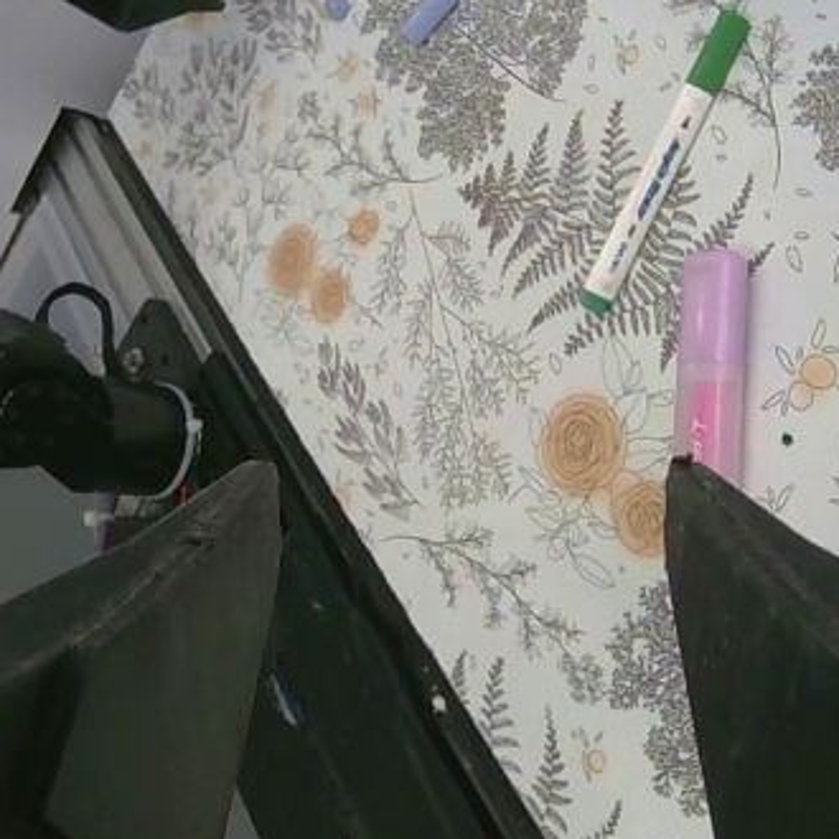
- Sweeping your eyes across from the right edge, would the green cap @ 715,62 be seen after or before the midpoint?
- before
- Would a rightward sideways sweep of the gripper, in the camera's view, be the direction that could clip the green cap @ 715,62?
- yes
